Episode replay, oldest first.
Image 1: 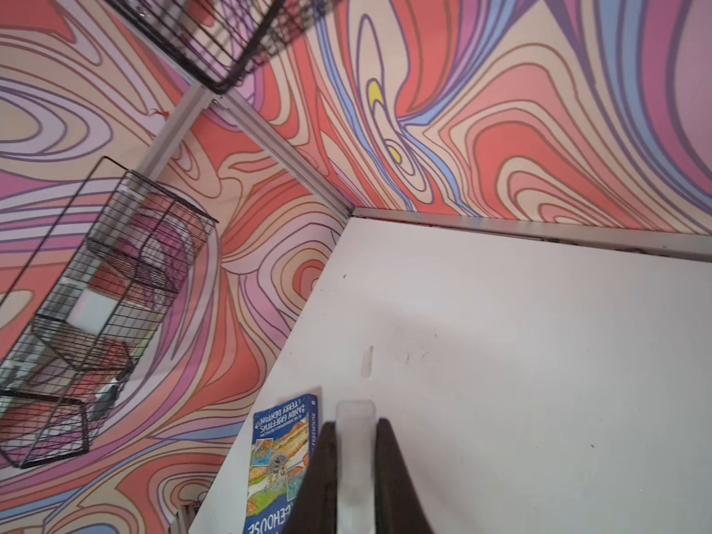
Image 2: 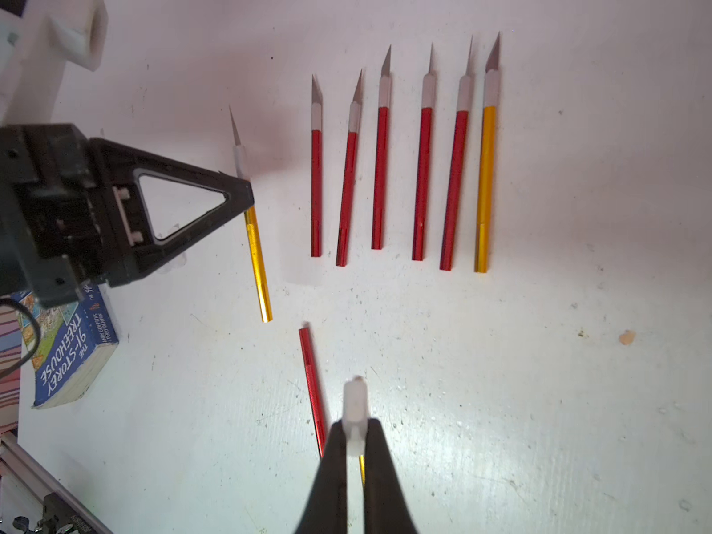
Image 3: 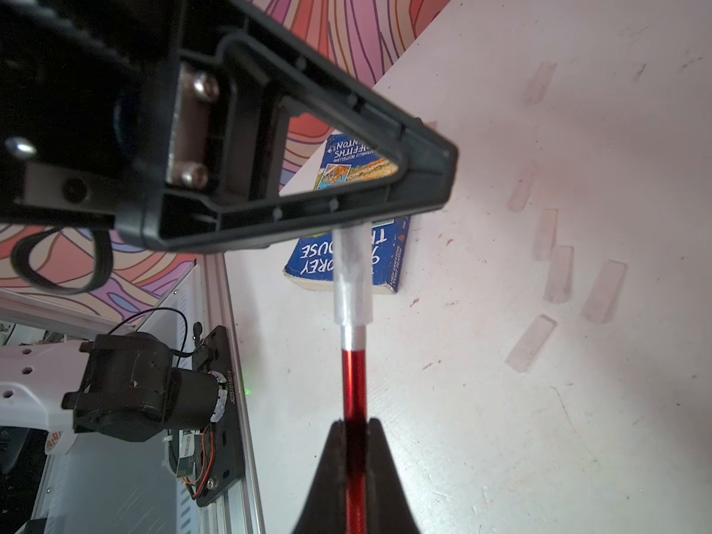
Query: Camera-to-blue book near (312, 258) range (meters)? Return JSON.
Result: {"value_m": 0.346}
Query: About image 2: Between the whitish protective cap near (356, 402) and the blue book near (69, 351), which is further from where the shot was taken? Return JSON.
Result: {"value": "blue book"}
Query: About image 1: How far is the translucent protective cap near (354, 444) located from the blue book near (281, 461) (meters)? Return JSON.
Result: {"value_m": 0.490}
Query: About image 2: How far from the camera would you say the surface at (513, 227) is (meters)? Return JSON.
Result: {"value_m": 0.182}
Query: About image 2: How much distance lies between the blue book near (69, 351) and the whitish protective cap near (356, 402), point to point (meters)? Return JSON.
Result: {"value_m": 0.466}
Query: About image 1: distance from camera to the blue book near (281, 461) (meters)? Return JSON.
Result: {"value_m": 0.485}
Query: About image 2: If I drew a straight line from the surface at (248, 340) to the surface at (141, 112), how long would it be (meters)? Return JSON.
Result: {"value_m": 0.302}
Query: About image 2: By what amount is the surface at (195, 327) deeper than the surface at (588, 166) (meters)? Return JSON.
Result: {"value_m": 0.149}
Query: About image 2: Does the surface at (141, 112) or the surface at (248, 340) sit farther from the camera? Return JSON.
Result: {"value": "surface at (141, 112)"}
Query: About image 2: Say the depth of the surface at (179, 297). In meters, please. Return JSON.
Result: {"value_m": 0.327}
